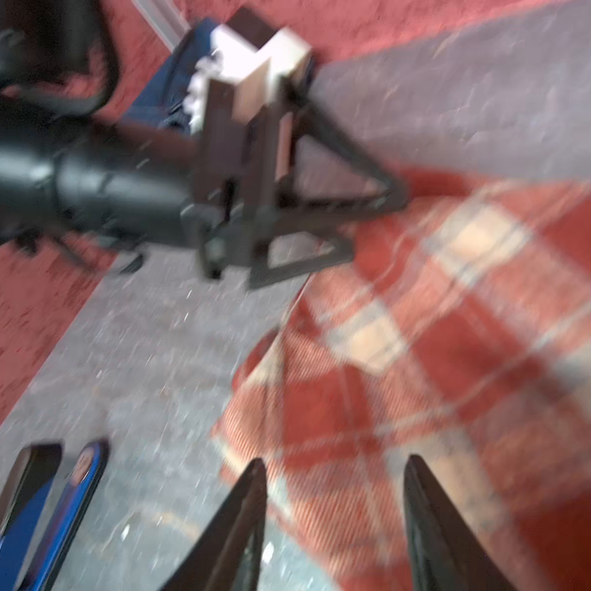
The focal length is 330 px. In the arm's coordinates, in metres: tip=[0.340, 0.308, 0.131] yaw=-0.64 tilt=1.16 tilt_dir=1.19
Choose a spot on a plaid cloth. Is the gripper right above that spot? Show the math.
Plaid cloth: pixel (489, 349)
Going straight down, the gripper lands at: (435, 506)
Gap right in the image: about 0.048 m
Gap up in the image: about 0.062 m
Image right, in the arm's axes = (cos(yaw), sin(yaw)) = (cos(-0.64), sin(-0.64)) = (0.802, -0.597)
Image up, in the arm's axes = (-sin(yaw), cos(yaw)) = (0.597, 0.802)
Move = gap right * image right + gap up * image up = 0.048 * (0.802, -0.597) + 0.062 * (0.597, 0.802) = (0.076, 0.021) m
New position = tip + move = (0.340, 0.308) + (0.076, 0.021) = (0.416, 0.329) m
Distance to move = sqrt(0.076^2 + 0.021^2) = 0.079 m
Lined up (within 0.02 m)? 0.079 >= 0.02, so no
